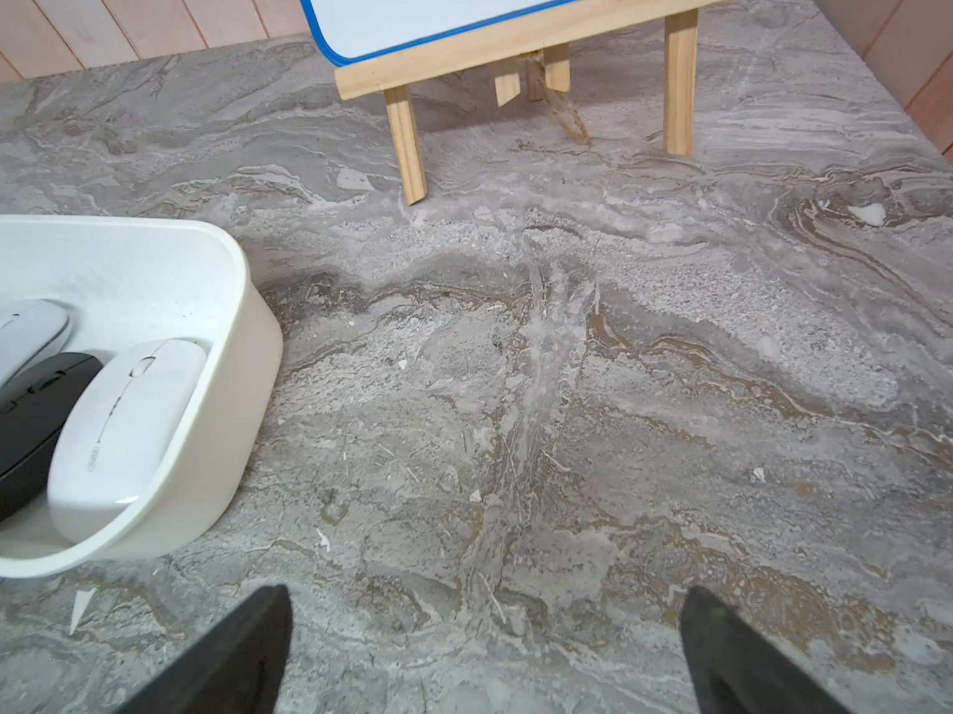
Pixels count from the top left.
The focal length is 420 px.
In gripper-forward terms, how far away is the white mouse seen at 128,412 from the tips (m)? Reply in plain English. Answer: Along where the gripper points, the separation between its tips and the white mouse seen at 128,412 is 0.124 m.
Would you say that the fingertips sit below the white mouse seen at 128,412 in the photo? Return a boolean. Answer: True.
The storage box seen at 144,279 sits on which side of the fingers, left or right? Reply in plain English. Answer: From the hand's current position, the storage box seen at 144,279 is to the left.
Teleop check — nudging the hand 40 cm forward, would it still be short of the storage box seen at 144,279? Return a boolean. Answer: false
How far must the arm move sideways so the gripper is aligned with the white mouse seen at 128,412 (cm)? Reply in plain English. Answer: Lining my fingers up with the white mouse seen at 128,412 takes a sideways move of 19.0 cm left.
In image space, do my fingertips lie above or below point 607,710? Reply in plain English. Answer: The fingertips appear above point 607,710 in the camera image.
